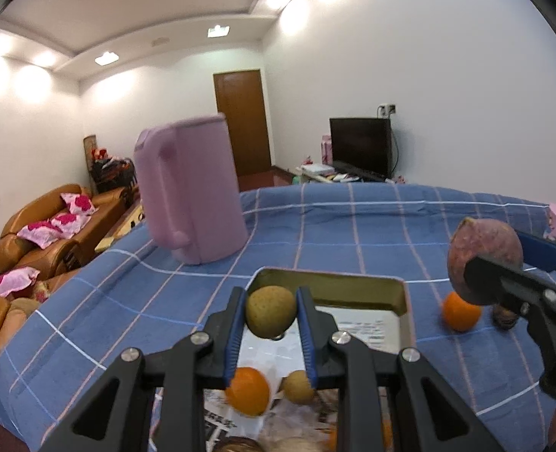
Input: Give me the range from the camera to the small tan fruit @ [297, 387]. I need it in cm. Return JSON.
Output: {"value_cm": 13}
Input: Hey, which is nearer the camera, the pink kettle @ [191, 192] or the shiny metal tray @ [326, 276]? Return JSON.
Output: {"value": "shiny metal tray"}
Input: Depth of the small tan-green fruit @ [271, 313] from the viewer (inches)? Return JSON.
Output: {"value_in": 4}
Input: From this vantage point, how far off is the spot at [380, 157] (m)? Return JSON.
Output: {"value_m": 1.55}
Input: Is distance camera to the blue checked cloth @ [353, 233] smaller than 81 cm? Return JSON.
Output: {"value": true}
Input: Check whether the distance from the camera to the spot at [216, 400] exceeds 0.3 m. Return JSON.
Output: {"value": false}
